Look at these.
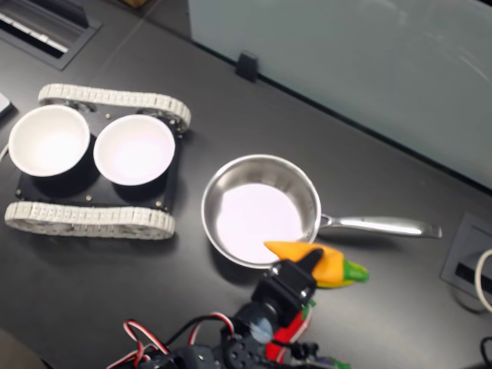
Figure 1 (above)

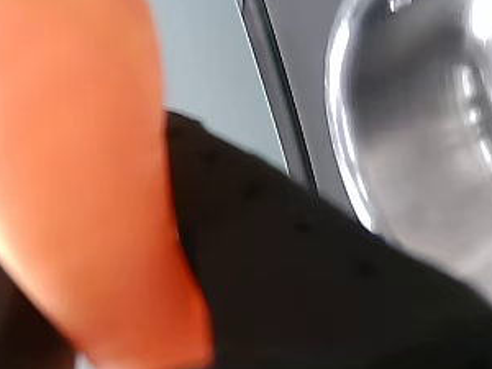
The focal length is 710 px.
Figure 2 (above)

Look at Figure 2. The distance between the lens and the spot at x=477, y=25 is 34.6 centimetres.
